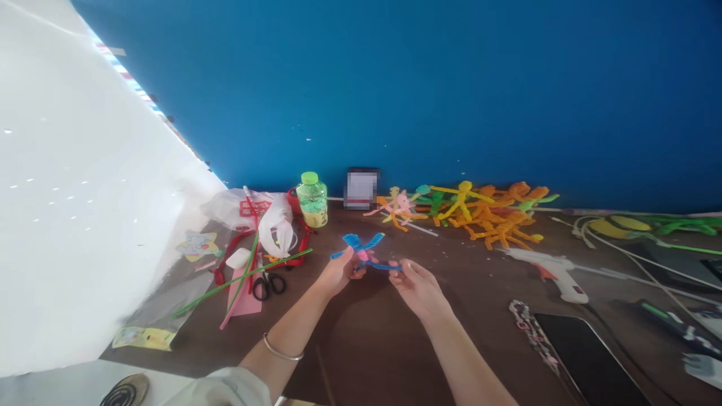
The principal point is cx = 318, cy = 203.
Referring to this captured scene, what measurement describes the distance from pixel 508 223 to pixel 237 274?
2.098ft

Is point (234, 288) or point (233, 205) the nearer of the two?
point (234, 288)

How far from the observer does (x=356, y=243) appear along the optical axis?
1.059 ft

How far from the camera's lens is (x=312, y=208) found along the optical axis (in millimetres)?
384

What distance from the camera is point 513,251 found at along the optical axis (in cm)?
38.8

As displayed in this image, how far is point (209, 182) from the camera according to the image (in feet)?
1.634

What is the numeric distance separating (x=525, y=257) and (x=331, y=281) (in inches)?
16.53

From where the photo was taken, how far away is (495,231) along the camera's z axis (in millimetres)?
421

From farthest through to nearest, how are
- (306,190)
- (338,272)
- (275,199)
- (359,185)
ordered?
(359,185), (275,199), (306,190), (338,272)

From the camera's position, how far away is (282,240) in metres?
0.421

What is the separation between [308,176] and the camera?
1.073 ft

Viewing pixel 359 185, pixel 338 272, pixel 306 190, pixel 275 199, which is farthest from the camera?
pixel 359 185

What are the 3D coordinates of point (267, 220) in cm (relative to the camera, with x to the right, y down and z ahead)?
(-10.7, 4.9, 37.9)

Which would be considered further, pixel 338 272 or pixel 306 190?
pixel 306 190

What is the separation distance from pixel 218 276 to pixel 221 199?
0.781 ft

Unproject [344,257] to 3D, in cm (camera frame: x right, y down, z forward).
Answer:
(4.6, 12.5, 30.8)

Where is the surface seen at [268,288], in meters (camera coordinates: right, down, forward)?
(-0.101, 0.233, 0.367)

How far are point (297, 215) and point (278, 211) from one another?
8.4 centimetres

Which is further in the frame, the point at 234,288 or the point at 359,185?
the point at 359,185

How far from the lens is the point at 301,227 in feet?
1.557

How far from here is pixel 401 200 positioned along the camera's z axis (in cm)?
44.4

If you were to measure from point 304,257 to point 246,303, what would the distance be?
155 millimetres

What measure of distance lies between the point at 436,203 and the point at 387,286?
296mm
